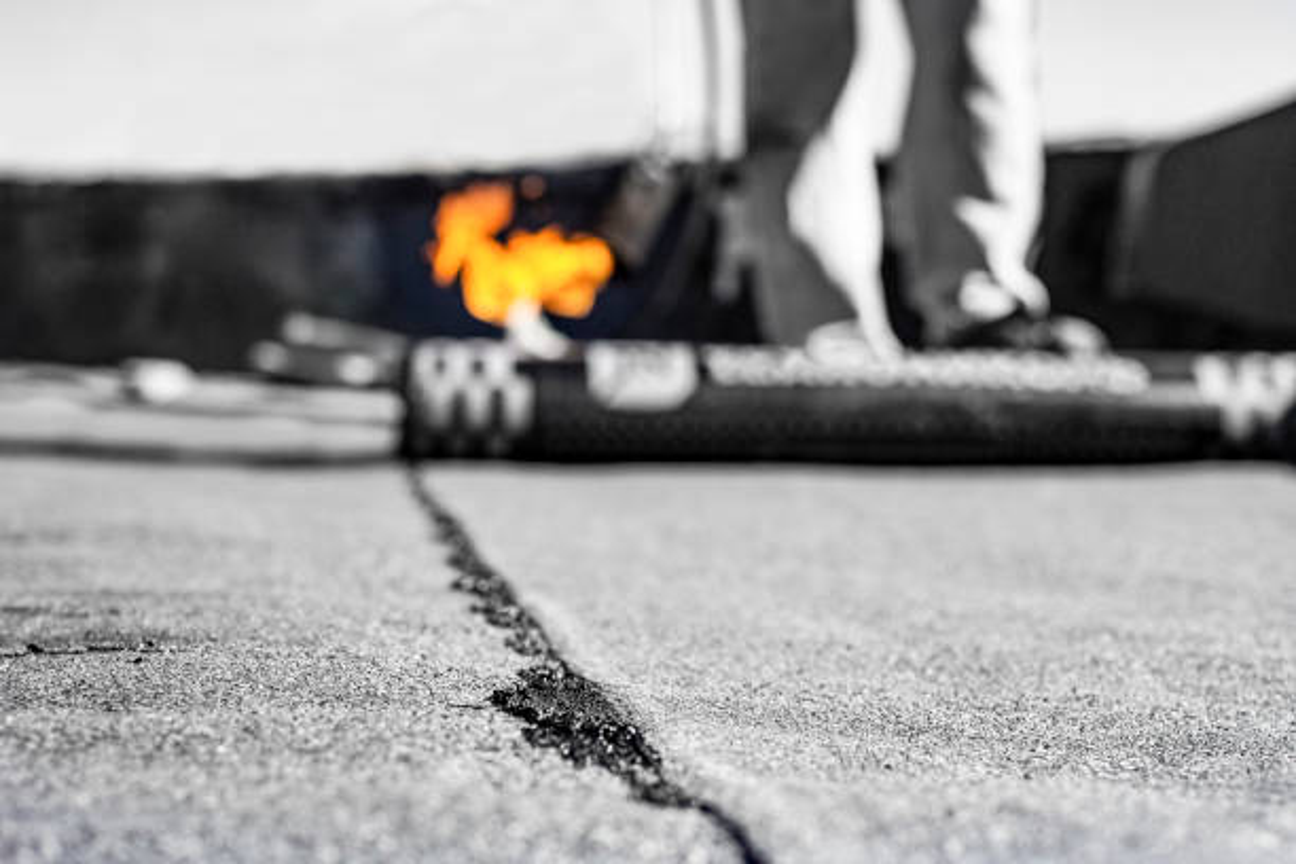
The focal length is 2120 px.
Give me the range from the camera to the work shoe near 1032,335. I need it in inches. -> Looking through the camera, the work shoe near 1032,335 is about 104.5 inches away.
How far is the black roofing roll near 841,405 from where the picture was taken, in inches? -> The black roofing roll near 841,405 sits 97.1 inches from the camera.
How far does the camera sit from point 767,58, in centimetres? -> The camera is separated from point 767,58 by 278.9 centimetres.
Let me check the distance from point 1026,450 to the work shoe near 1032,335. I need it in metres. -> Point 1026,450 and the work shoe near 1032,335 sit about 0.226 metres from each other.
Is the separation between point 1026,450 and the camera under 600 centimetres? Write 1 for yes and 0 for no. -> 1
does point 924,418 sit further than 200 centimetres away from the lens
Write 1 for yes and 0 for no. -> 1
